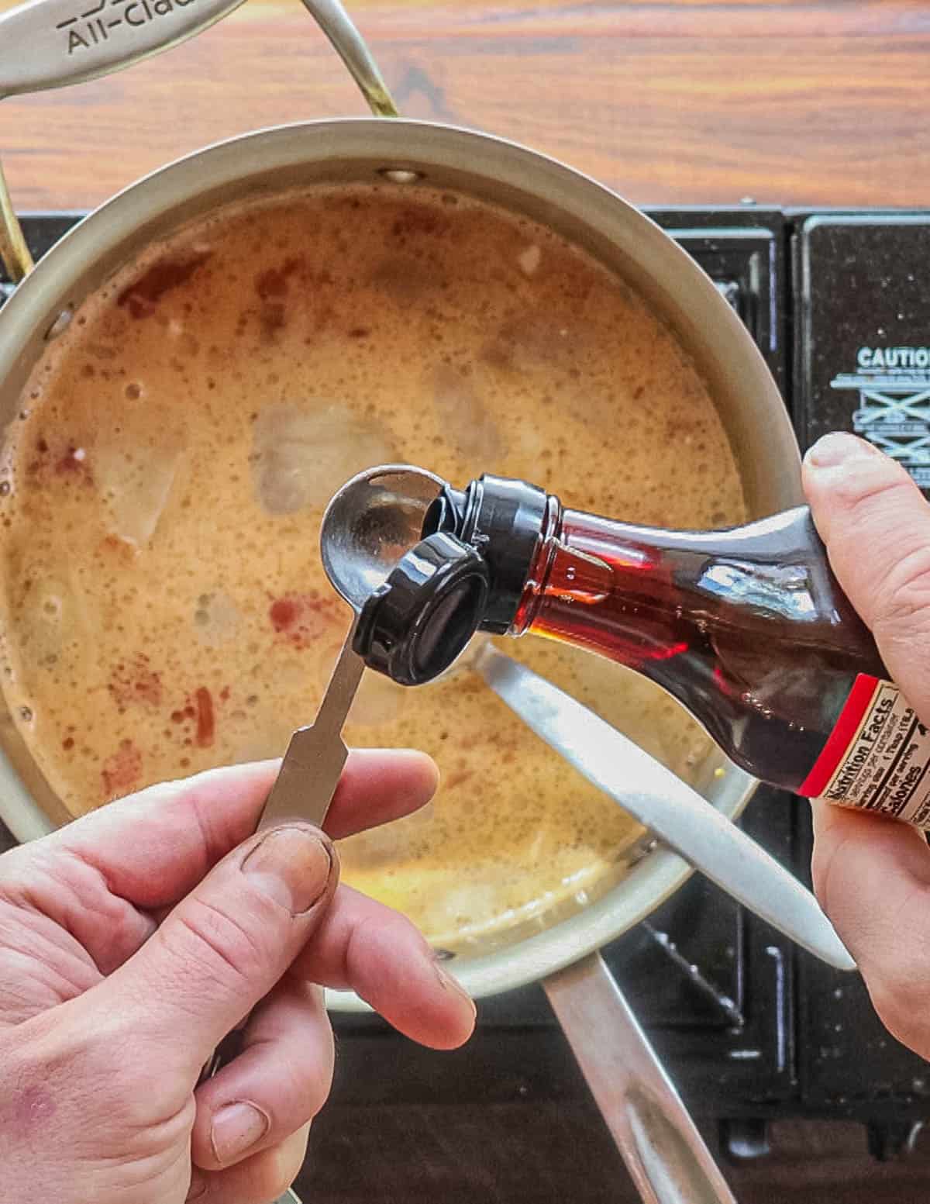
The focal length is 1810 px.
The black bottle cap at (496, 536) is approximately 0.03 metres in width.
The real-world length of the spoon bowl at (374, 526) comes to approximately 0.03 metres.
